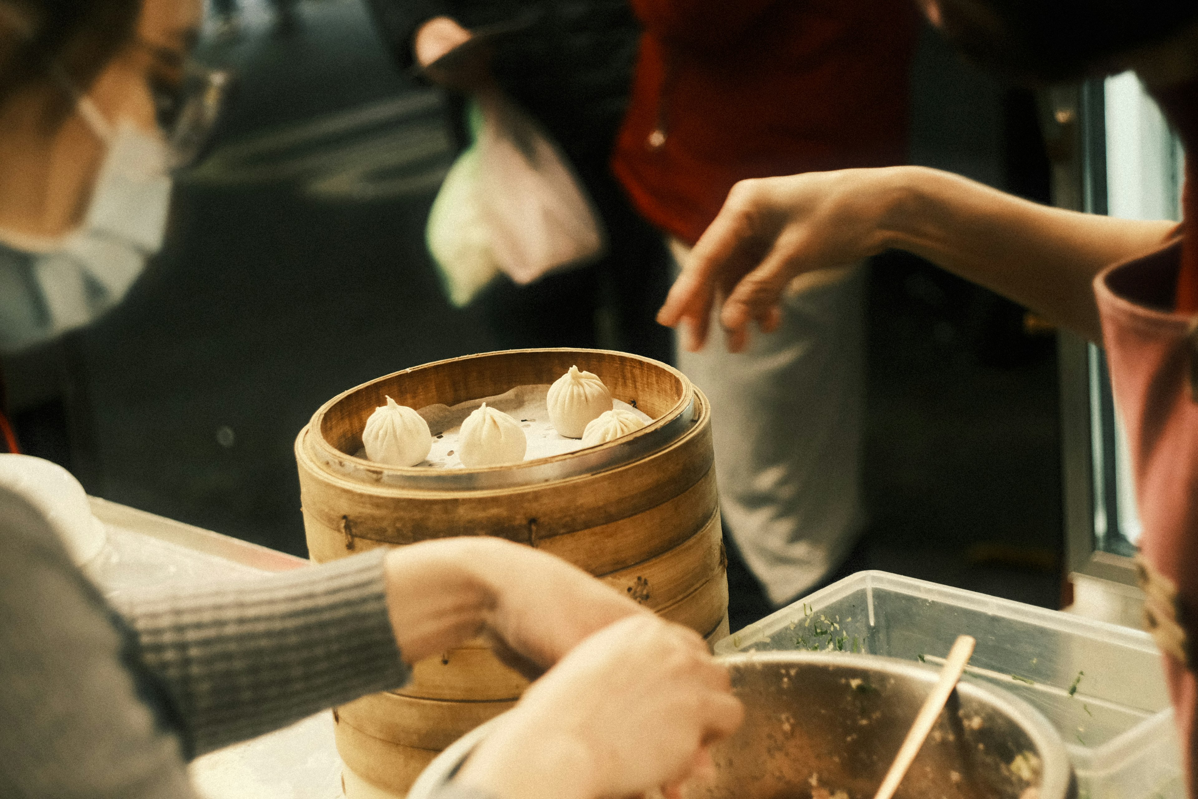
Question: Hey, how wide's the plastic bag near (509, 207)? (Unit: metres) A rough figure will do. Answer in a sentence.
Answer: That'd be about 0.2 metres.

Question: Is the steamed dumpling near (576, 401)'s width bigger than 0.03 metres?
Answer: Yes

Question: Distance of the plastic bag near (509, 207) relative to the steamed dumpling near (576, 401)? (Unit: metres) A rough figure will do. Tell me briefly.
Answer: 0.6 metres or so.

